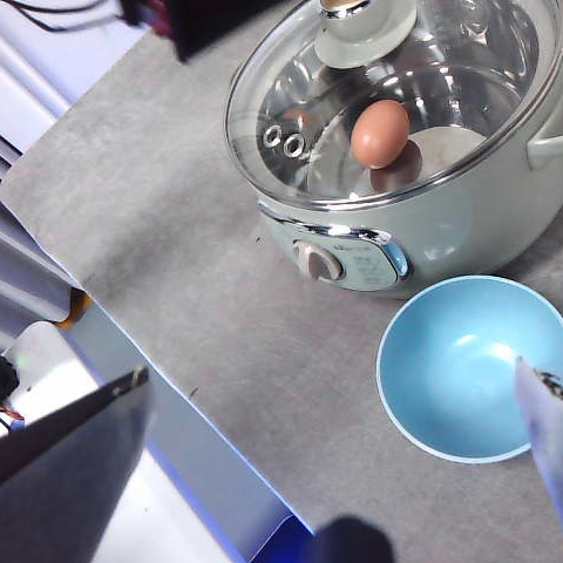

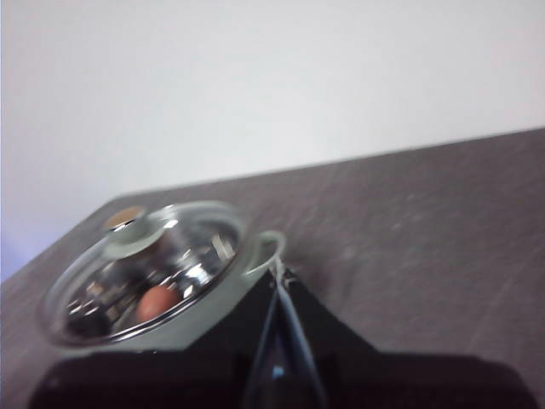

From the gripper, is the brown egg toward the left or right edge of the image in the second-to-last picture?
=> Right.
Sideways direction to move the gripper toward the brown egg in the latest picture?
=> Left.
